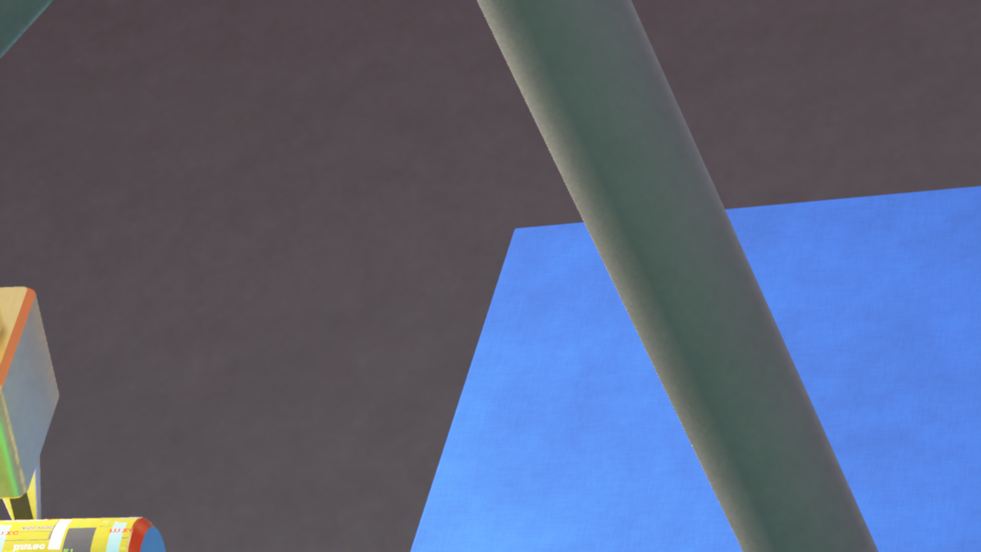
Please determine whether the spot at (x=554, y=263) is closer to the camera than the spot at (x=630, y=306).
no
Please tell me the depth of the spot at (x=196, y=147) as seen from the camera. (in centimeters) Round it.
379 centimetres
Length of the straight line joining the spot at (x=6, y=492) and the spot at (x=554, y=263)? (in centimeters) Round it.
72 centimetres
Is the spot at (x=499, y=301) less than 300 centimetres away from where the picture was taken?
yes
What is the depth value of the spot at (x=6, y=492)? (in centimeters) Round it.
135 centimetres
